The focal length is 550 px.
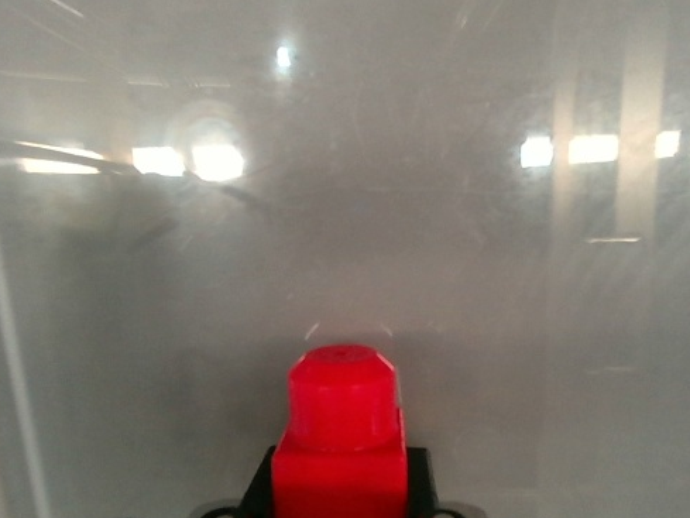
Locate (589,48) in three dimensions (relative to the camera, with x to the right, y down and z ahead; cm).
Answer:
(6.1, -5.3, 13.6)

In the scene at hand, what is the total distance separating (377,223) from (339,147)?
0.072 ft

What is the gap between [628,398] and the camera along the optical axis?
14.8 cm

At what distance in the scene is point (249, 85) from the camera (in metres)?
0.14

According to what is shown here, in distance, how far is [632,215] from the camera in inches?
5.55

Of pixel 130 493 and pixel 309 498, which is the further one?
pixel 130 493

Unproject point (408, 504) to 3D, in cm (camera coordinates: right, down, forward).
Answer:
(1.5, 5.8, 12.5)

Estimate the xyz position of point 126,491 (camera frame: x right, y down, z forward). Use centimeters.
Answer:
(-6.5, 6.9, 16.2)

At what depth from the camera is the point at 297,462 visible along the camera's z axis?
0.403 ft

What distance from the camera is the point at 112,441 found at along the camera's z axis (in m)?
0.16

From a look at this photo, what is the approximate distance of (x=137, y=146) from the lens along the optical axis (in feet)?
0.48

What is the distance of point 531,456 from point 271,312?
3.36 inches

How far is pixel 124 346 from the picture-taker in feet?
0.51

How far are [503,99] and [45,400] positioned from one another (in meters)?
0.15

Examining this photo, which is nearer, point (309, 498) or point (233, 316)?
point (309, 498)

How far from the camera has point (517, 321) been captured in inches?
5.78

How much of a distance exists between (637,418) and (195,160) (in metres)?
0.14

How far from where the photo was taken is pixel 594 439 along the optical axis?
15.0cm

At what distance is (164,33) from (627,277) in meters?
0.14

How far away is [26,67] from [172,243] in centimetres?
5.7
